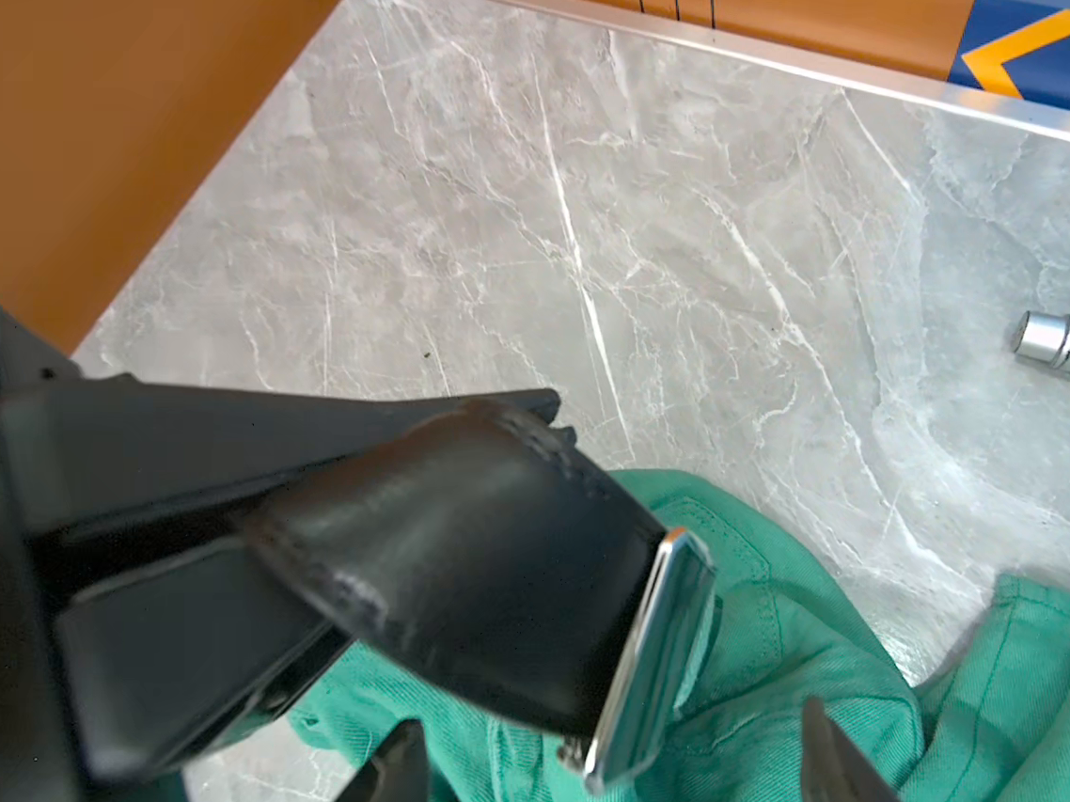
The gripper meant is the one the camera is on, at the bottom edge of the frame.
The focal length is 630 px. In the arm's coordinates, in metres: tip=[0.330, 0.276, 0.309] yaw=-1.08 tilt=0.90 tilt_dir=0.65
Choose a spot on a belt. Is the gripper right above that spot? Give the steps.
Belt: pixel (476, 562)
Spot straight below the gripper: (620, 751)
Error right in the picture ≈ -0.016 m
Error up in the picture ≈ 0.022 m
Picture right, in the arm's axes = (cos(yaw), sin(yaw)) = (cos(-1.08), sin(-1.08)) = (0.471, -0.882)
Picture up, in the arm's axes = (-sin(yaw), cos(yaw)) = (0.882, 0.471)
Move = error right × picture right + error up × picture up = -0.016 × (0.471, -0.882) + 0.022 × (0.882, 0.471) = (0.012, 0.024) m
Target = tip + move = (0.330, 0.276) + (0.012, 0.024) = (0.342, 0.300) m
Length of the move = √(0.012² + 0.024²) = 0.027 m
Lined up (within 0.02 m)? 0.027 ≥ 0.02, so no
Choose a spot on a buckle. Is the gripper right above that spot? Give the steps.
Buckle: pixel (650, 652)
Spot straight below the gripper: (620, 751)
Error right in the picture ≈ 0.005 m
Error up in the picture ≈ 0.013 m
Picture right, in the arm's axes = (cos(yaw), sin(yaw)) = (cos(-1.08), sin(-1.08)) = (0.471, -0.882)
Picture up, in the arm's axes = (-sin(yaw), cos(yaw)) = (0.882, 0.471)
Move = error right × picture right + error up × picture up = 0.005 × (0.471, -0.882) + 0.013 × (0.882, 0.471) = (0.014, 0.002) m
Target = tip + move = (0.330, 0.276) + (0.014, 0.002) = (0.344, 0.278) m
Length of the move = √(0.014² + 0.002²) = 0.014 m
Lined up (within 0.02 m)? 0.014 < 0.02, so yes
